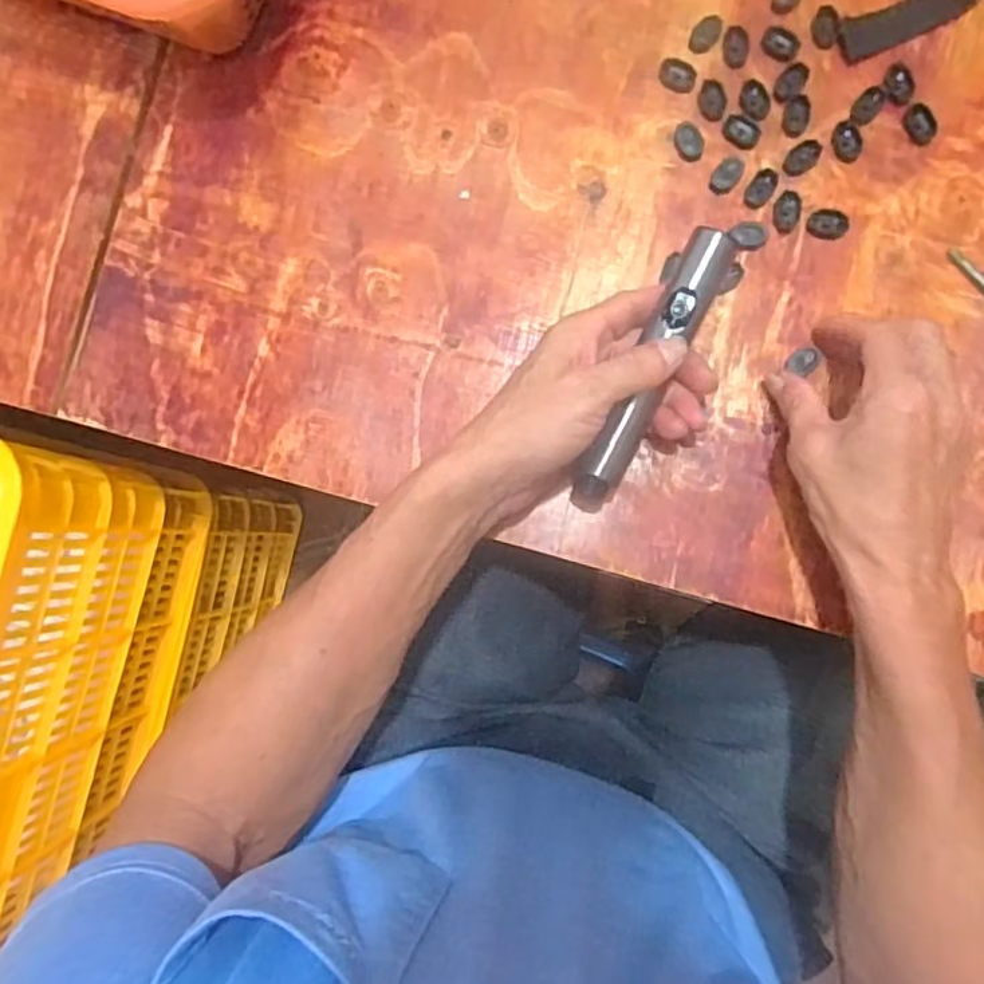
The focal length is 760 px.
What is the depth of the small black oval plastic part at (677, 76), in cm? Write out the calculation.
Opposite edges: (658, 75), (697, 75)
Real size ~ 2.3 cm
Size in the image = 697 - 658 = 39 px
Distance from the camera = focal length * real size / size in the image = 760 * 2.3 / 39 = 44.8 cm
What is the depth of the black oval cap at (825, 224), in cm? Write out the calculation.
Opposite edges: (805, 225), (849, 224)
Real size ~ 2.5 cm
Size in the image = sqrt((849 - 805)**2 + (225 - 224)**2) = 44 px
Distance from the camera = focal length * real size / size in the image = 760 * 2.5 / 44 = 43.2 cm
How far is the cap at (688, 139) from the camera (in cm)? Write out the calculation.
Opposite edges: (689, 122), (689, 162)
Real size ~ 2.4 cm
Size in the image = 162 - 122 = 40 px
Distance from the camera = focal length * real size / size in the image = 760 * 2.4 / 40 = 45.6 cm
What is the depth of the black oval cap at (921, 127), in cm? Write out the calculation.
Opposite edges: (919, 102), (919, 146)
Real size ~ 2.5 cm
Size in the image = 146 - 102 = 44 px
Distance from the camera = focal length * real size / size in the image = 760 * 2.5 / 44 = 43.2 cm
